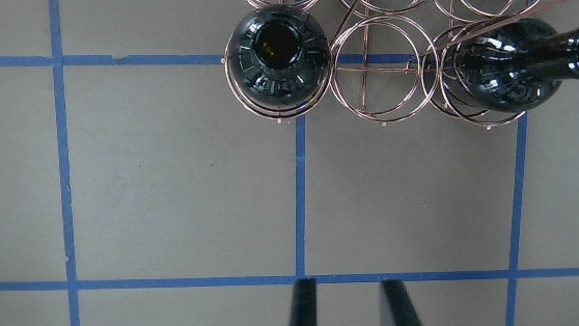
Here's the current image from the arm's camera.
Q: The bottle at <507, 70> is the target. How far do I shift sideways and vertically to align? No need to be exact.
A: 0.12 m to the right and 0.08 m up.
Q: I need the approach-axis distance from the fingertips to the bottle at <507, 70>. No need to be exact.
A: 0.18 m.
